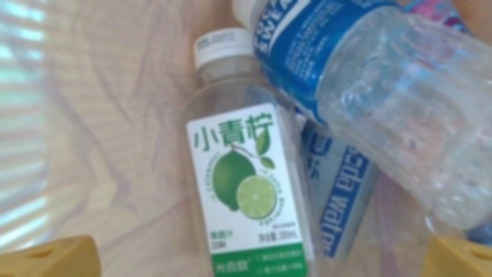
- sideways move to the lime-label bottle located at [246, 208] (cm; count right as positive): -0.8
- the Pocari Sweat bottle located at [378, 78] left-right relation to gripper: right
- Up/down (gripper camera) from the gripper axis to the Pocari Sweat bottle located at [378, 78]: up
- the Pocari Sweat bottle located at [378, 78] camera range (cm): 14.1
